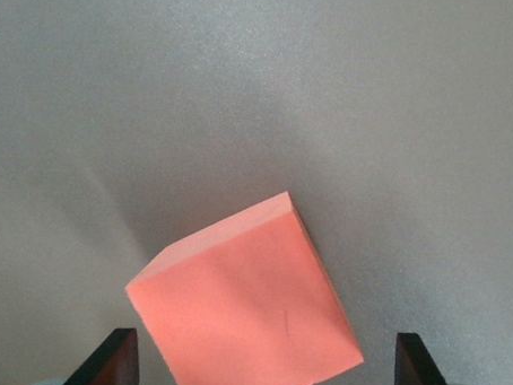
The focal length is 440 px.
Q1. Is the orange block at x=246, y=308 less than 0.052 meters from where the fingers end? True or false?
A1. true

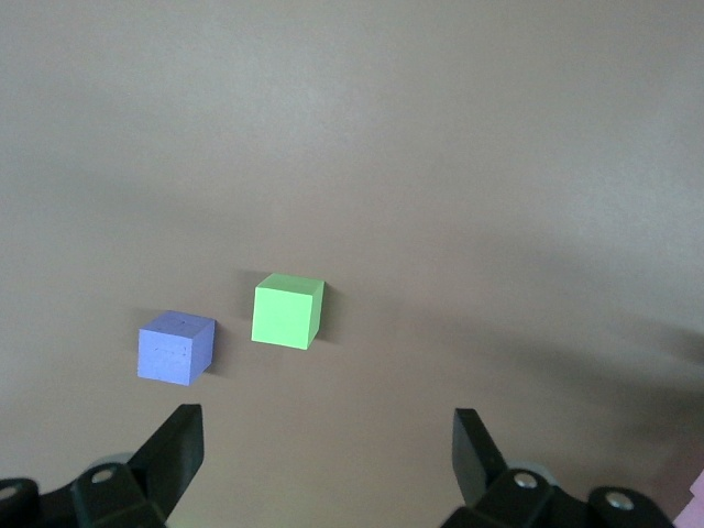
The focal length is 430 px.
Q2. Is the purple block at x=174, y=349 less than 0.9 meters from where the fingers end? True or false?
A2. true

